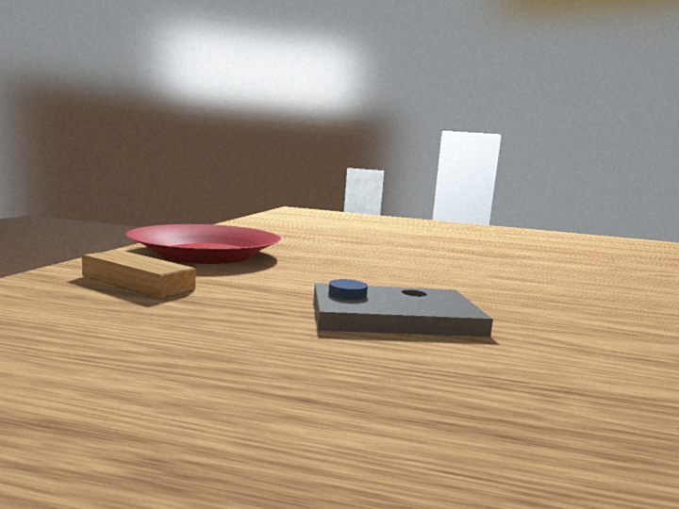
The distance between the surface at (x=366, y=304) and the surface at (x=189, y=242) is 29.3 cm.
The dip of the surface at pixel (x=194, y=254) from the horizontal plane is 32 deg.
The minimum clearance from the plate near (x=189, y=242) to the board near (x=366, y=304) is 10.6 cm.
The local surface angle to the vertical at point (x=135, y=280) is 0 deg.
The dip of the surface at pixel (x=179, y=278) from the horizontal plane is 90 deg.
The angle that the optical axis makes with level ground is 11 deg.
